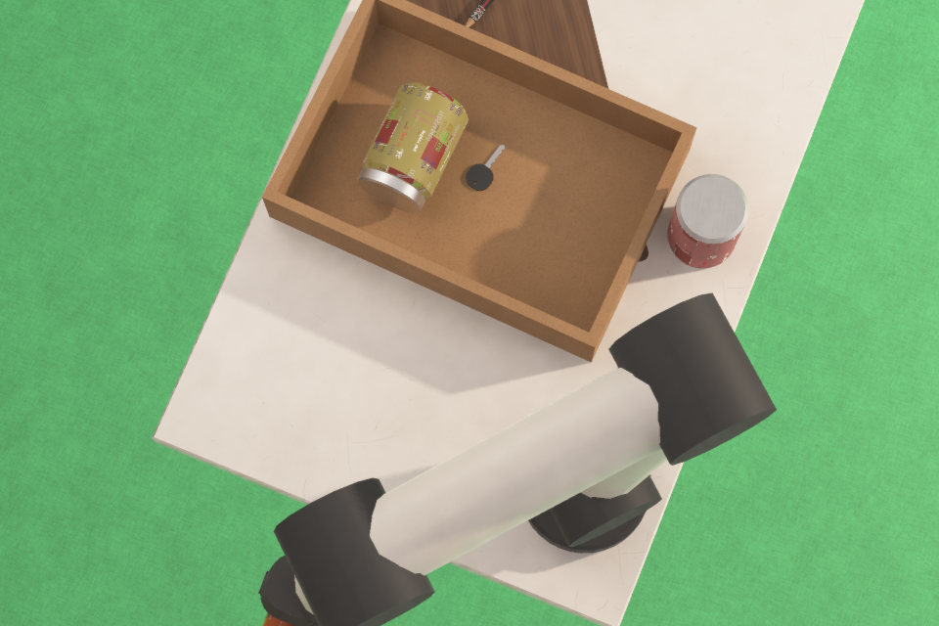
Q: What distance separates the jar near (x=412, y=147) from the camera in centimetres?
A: 211 centimeters.
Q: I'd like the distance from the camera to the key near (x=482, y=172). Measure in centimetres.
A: 218 centimeters.
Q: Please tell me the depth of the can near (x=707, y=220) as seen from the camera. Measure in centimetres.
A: 206 centimeters.
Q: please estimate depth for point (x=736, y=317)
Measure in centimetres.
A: 215 centimeters.
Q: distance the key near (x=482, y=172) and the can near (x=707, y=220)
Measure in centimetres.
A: 27 centimeters.
